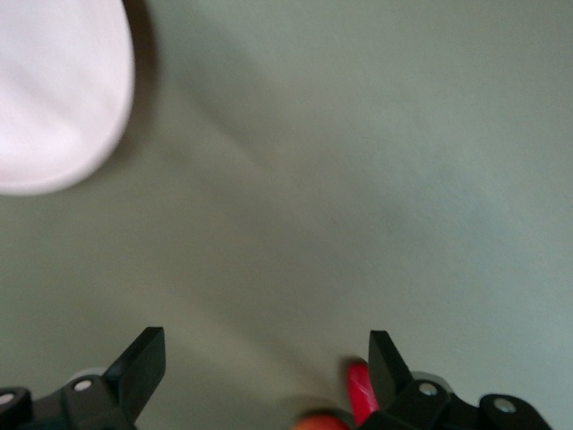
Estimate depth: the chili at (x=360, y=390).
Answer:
336 mm.
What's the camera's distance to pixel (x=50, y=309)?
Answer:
320 mm.
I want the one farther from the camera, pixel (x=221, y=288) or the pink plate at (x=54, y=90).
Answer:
Pixel (x=221, y=288).
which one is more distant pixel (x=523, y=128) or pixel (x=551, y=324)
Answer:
Pixel (x=551, y=324).
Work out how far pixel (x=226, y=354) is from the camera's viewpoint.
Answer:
347 mm.
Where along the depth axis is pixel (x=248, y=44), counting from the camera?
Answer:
220 mm.
